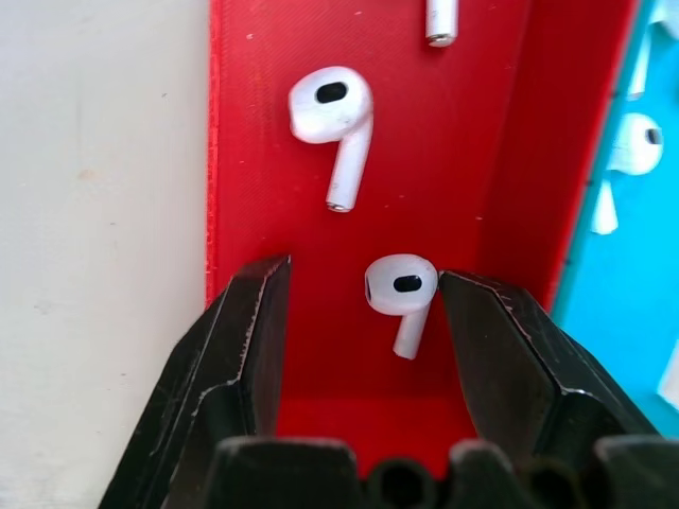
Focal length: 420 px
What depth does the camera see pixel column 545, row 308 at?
0.080 meters
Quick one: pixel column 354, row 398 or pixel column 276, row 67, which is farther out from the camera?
pixel column 354, row 398
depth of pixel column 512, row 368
0.072 meters
